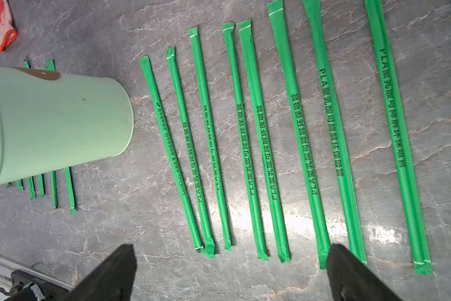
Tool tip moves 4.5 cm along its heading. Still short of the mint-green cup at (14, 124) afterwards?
Yep
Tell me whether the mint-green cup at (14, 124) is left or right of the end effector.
left
